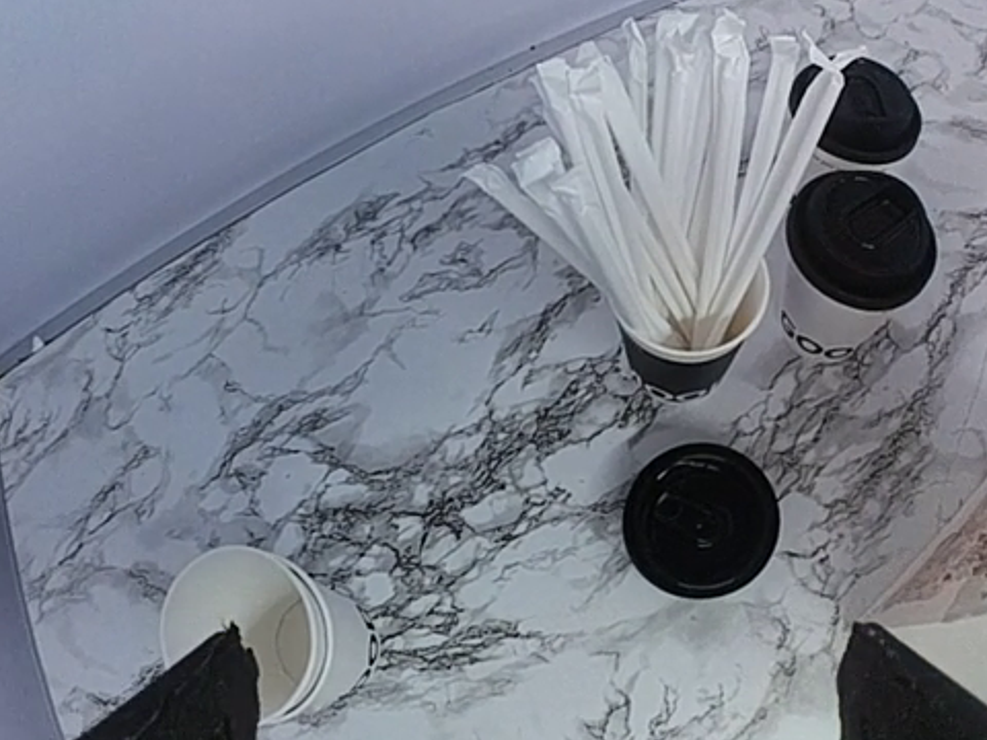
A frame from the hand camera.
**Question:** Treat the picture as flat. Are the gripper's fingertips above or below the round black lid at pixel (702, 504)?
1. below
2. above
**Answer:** 1.

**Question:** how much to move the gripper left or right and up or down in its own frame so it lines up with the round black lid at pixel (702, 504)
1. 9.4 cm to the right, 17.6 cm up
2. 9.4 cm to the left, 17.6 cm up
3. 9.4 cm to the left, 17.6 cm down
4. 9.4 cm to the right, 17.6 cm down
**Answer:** 4.

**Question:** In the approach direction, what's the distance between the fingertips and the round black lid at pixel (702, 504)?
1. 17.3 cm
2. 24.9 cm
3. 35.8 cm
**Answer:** 2.

